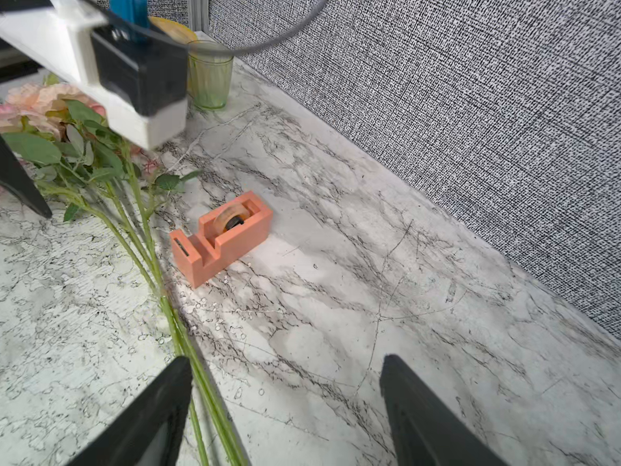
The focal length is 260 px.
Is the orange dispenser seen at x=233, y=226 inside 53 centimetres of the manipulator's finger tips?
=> Yes
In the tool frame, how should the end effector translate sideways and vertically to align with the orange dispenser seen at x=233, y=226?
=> Left: 6.8 centimetres, down: 5.5 centimetres
